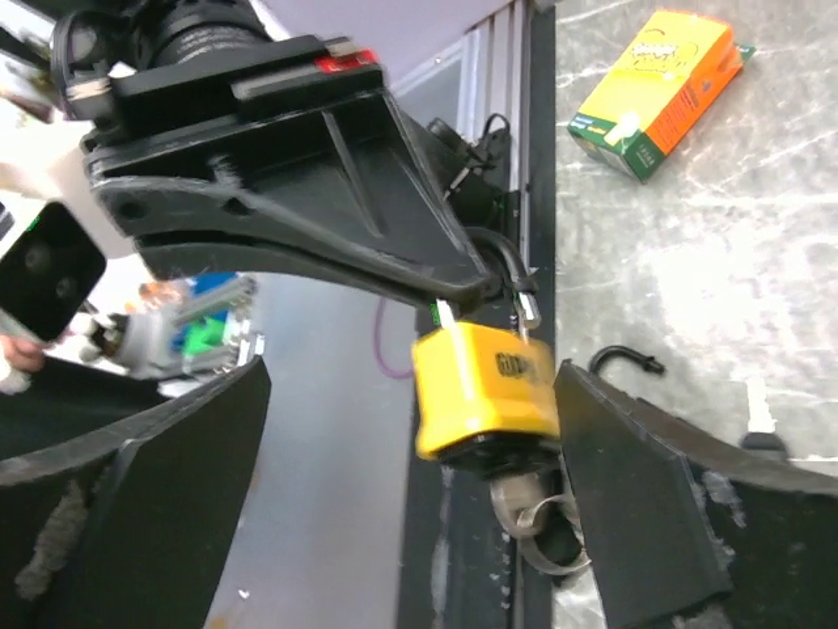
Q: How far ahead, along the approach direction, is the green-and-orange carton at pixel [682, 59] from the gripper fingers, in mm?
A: approx. 322 millimeters
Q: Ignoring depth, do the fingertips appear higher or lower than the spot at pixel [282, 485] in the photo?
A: higher
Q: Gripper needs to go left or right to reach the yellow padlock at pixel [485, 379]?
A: right
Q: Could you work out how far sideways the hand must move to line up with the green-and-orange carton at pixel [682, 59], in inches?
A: 7.8 inches to the right
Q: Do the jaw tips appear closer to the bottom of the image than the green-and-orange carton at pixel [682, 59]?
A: yes
